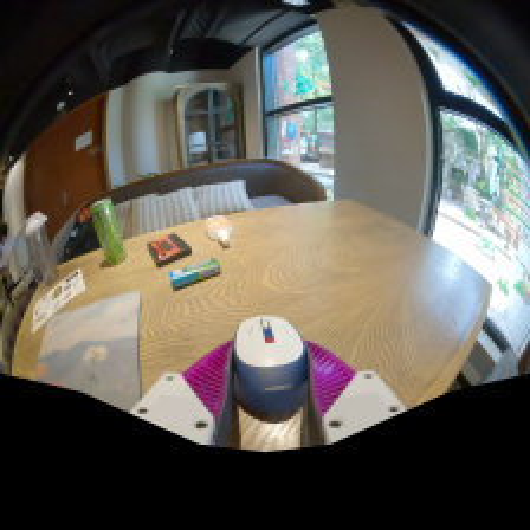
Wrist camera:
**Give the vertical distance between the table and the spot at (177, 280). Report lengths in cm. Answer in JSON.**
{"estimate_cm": 1.6}

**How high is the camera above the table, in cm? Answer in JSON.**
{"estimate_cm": 18.9}

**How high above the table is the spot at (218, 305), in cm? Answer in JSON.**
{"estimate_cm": 0.0}

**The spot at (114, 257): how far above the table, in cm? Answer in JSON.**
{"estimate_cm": 1.7}

